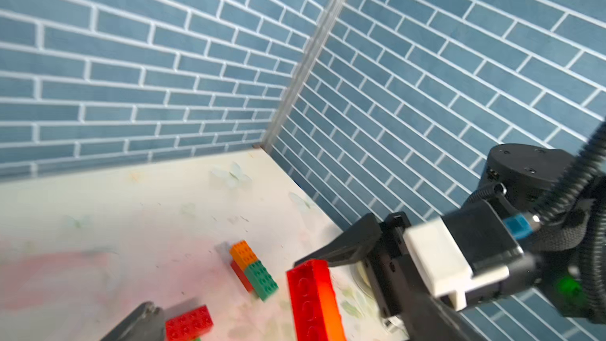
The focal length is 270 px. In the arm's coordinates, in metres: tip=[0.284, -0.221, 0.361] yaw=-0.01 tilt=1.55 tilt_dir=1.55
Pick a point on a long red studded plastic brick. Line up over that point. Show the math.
Long red studded plastic brick: pixel (322, 309)
Going straight down, the gripper lands: below the image
Offset right in the image: about 0.060 m
Offset up in the image: about 0.054 m
Image right, in the arm's axes = (cos(yaw), sin(yaw)) = (cos(-0.01), sin(-0.01)) = (1.000, -0.010)
Image up, in the arm's axes = (-sin(yaw), cos(yaw)) = (0.010, 1.000)
Move = offset right * image right + offset up * image up = 0.060 * (1.000, -0.010) + 0.054 * (0.010, 1.000) = (0.061, 0.053) m
Target = tip + move = (0.284, -0.221) + (0.061, 0.053) = (0.345, -0.168) m
Length of the move = sqrt(0.061^2 + 0.053^2) = 0.081 m
Lined up before moving (within 0.02 m)? 0.081 >= 0.02, so no
